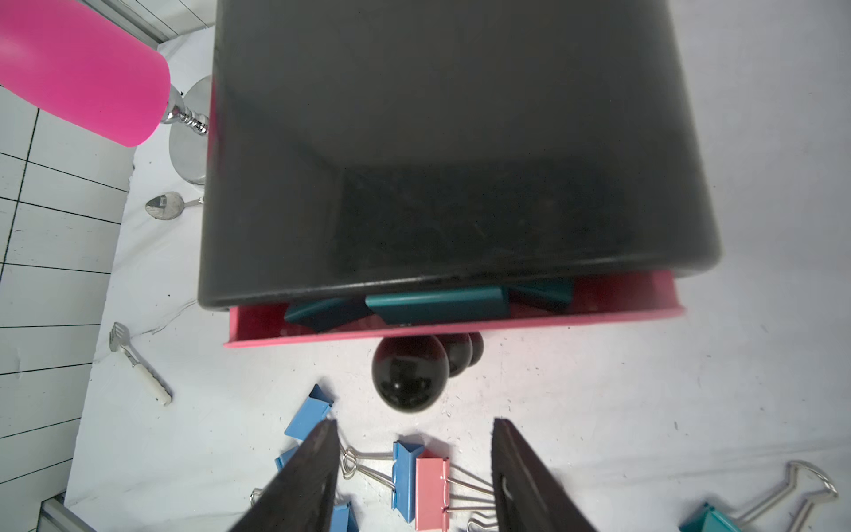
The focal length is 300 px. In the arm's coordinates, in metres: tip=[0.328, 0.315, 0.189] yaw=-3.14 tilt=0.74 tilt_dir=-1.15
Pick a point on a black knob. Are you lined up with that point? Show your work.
Black knob: at (409, 371)
Spot straight below the gripper: (485, 372)
Offset right in the picture ≈ -0.007 m
Offset up in the picture ≈ 0.017 m
Picture right, in the arm's axes = (cos(yaw), sin(yaw)) = (cos(-3.14), sin(-3.14)) = (-1.000, -0.002)
Picture up, in the arm's axes = (-sin(yaw), cos(yaw)) = (0.002, -1.000)
Move = offset right × picture right + offset up × picture up = -0.007 × (-1.000, -0.002) + 0.017 × (0.002, -1.000) = (0.007, -0.017) m
New position = tip + move = (0.328, 0.315) + (0.007, -0.017) = (0.335, 0.298) m
Length of the move = √(0.007² + (-0.017)²) = 0.018 m
Lined up (within 0.02 m)? 0.018 < 0.02, so yes
